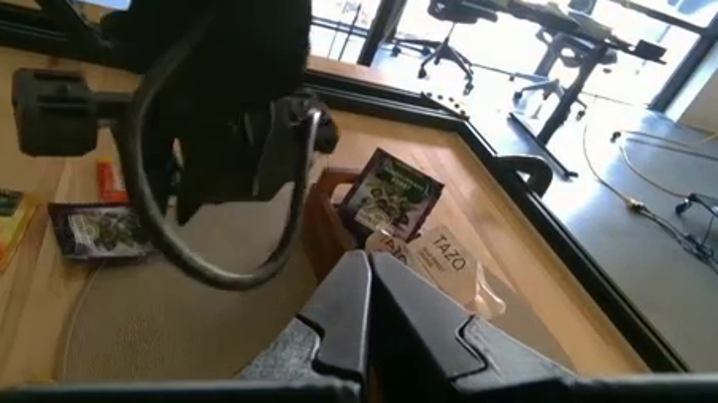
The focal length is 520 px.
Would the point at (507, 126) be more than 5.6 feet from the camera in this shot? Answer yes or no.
Yes.
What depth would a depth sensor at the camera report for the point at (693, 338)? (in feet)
Around 7.2 feet.
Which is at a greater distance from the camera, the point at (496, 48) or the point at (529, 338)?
The point at (496, 48).
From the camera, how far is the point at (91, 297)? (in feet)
Around 1.0 feet.
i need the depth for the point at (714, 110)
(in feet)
Around 14.2 feet.
